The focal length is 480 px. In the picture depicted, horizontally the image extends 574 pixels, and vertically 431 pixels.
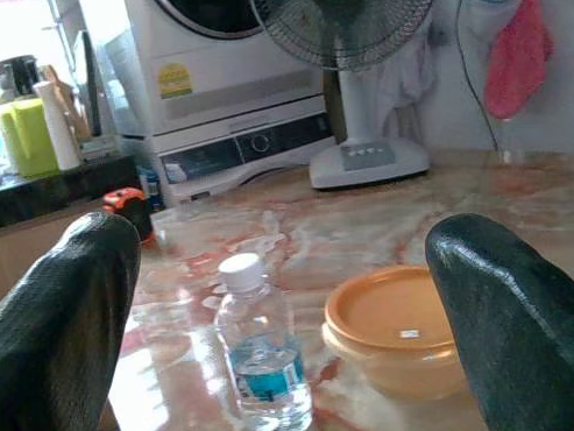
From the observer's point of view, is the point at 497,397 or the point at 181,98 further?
the point at 181,98

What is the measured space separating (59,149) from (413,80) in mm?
917

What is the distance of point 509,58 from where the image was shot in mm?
1033

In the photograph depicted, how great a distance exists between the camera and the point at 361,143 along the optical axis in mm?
1017

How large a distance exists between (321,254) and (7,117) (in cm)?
95.6

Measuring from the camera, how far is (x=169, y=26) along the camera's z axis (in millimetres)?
1103

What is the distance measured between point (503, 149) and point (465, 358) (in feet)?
3.791

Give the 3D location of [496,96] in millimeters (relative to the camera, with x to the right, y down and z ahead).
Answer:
(465, -267, 1078)

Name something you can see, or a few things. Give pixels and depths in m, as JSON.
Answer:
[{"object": "bottle", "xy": [262, 352], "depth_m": 0.338}]

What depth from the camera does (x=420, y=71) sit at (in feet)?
3.925

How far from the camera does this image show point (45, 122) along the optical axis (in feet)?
3.845

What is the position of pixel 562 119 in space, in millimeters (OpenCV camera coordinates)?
(566, -198, 1003)

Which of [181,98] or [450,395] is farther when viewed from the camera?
[181,98]

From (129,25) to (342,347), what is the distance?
3.182 ft

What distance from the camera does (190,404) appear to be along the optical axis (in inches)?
16.38

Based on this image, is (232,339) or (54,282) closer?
(54,282)

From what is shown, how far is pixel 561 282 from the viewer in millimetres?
74

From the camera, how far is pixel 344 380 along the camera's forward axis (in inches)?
16.40
